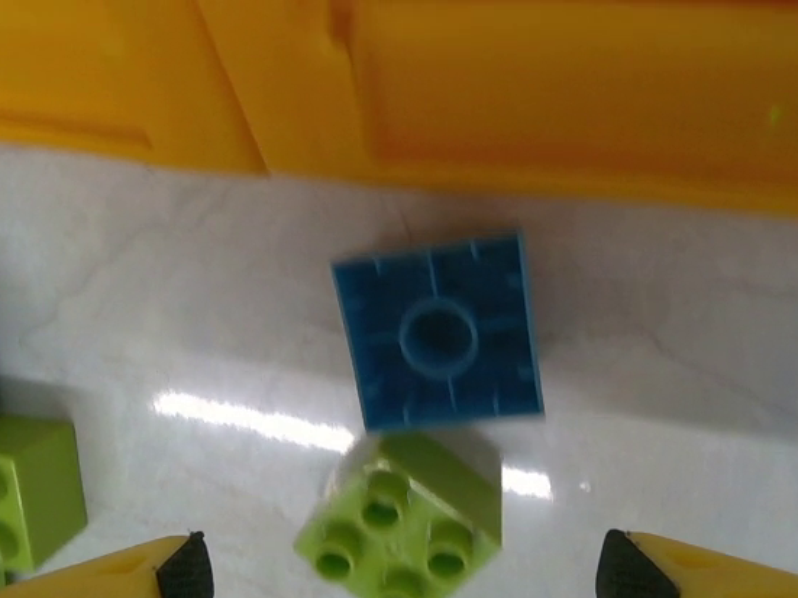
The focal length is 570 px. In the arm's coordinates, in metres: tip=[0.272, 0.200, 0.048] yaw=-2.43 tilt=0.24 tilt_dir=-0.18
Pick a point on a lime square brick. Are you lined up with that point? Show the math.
Lime square brick: at (399, 532)
Spot straight below the gripper: (417, 505)
Error right in the picture ≈ -0.003 m
Error up in the picture ≈ -0.004 m
Picture right, in the arm's axes = (cos(yaw), sin(yaw)) = (cos(-2.43), sin(-2.43)) = (-0.757, -0.653)
Picture up, in the arm's axes = (-sin(yaw), cos(yaw)) = (0.653, -0.757)
Move = error right * picture right + error up * picture up = -0.003 * (-0.757, -0.653) + (-0.004) * (0.653, -0.757) = (0.000, 0.005) m
Target = tip + move = (0.272, 0.200) + (0.000, 0.005) = (0.272, 0.205) m
Distance to move = sqrt(0.000^2 + 0.005^2) = 0.005 m
Lined up (within 0.02 m)? 0.005 < 0.02, so yes
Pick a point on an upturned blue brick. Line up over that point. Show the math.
Upturned blue brick: at (441, 338)
Spot straight below the gripper: (417, 505)
Error right in the picture ≈ 0.005 m
Error up in the picture ≈ 0.034 m
Picture right, in the arm's axes = (cos(yaw), sin(yaw)) = (cos(-2.43), sin(-2.43)) = (-0.757, -0.653)
Picture up, in the arm's axes = (-sin(yaw), cos(yaw)) = (0.653, -0.757)
Move = error right * picture right + error up * picture up = 0.005 * (-0.757, -0.653) + 0.034 * (0.653, -0.757) = (0.018, -0.029) m
Target = tip + move = (0.272, 0.200) + (0.018, -0.029) = (0.290, 0.171) m
Distance to move = sqrt(0.018^2 + (-0.029)^2) = 0.034 m
Lined up already (within 0.02 m)? 0.034 >= 0.02, so no
